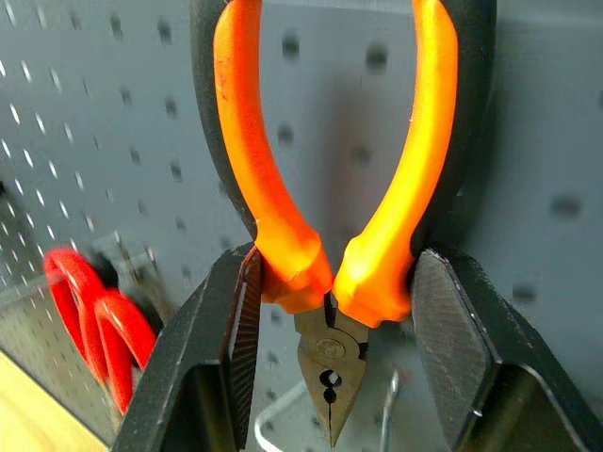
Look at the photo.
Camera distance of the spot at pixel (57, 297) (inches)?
7.5 inches
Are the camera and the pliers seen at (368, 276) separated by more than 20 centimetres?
no
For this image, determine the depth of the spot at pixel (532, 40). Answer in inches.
2.6 inches
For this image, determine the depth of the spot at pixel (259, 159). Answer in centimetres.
7.8 centimetres
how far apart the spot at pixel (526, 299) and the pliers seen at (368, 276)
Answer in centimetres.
4.3 centimetres
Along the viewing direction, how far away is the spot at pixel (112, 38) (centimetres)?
12.8 centimetres
